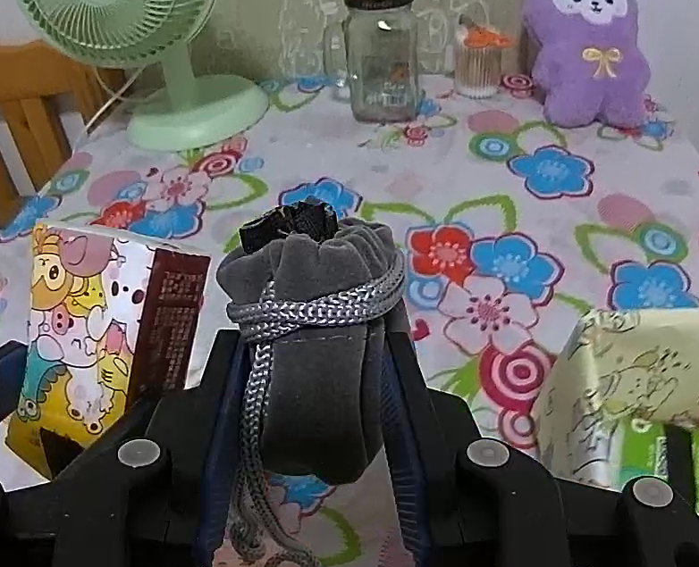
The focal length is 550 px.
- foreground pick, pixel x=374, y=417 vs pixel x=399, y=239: Pixel x=374, y=417.
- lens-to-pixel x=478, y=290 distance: 38.6 cm.
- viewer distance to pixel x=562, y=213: 44.0 cm.
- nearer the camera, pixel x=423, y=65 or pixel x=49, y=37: Pixel x=49, y=37.
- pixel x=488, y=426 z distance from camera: 30.7 cm.
